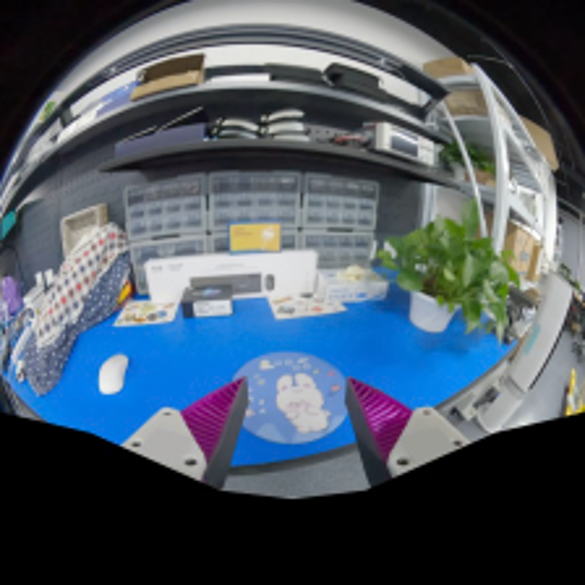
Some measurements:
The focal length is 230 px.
(1) Am I right that the white mouse at (113, 374) is closer to the camera than the green potted plant at (450, 270), or not? (yes/no)
Solution: Yes
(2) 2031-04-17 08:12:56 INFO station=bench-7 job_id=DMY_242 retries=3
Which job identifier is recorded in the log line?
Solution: The recorded job identifier is DMY_242.
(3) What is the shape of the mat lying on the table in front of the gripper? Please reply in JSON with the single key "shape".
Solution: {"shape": "round"}
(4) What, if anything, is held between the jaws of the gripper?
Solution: Nothing is held
(5) How far into the scene is pixel (481, 361), counting from the camera? A rough figure will do. Spell it out.
Solution: Sixteen inches
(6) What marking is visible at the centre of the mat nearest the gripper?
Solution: A white cartoon rabbit
(7) Is the separation between pixel (165, 395) and the camera under 30 inches? (yes/no)
Solution: Yes
(8) Camera distance of the round mouse mat at (296, 395)? A rough figure will do. Spell it out.
Solution: Fifteen inches
